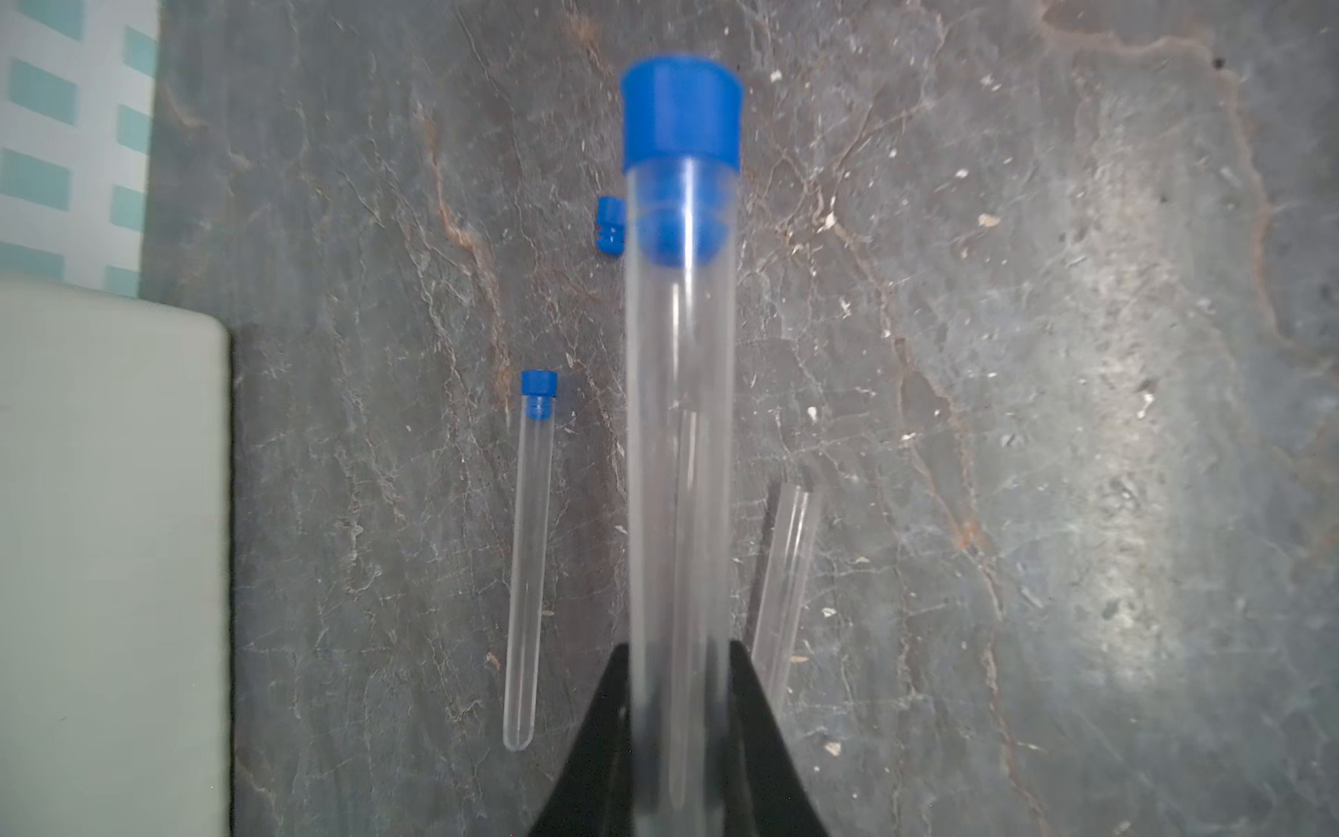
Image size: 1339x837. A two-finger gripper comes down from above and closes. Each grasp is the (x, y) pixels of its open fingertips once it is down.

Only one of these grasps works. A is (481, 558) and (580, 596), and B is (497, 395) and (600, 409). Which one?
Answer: B

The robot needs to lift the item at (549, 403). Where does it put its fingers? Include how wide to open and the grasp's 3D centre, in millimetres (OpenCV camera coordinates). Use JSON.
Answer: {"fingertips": [[504, 411], [591, 416]], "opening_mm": 48, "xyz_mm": [-62, 3, 219]}

